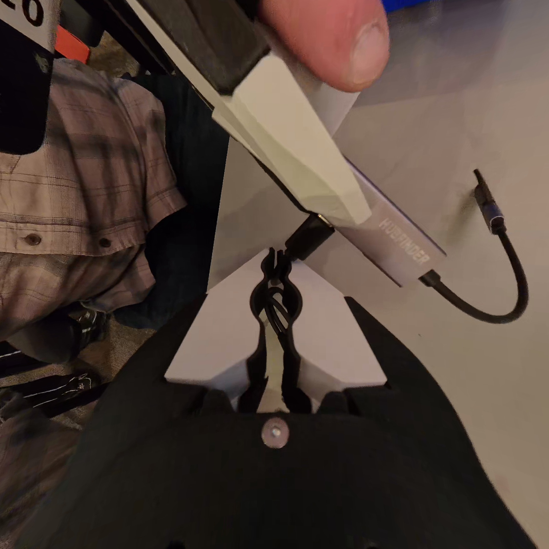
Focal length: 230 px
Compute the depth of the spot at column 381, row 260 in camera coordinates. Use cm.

~9.7 cm

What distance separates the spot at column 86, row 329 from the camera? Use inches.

~54.9 in

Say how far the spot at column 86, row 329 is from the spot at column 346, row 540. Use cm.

~180.4 cm

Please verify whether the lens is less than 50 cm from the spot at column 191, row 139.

yes

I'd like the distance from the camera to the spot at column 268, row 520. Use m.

~0.039 m

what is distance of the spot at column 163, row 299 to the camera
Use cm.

~39.1 cm

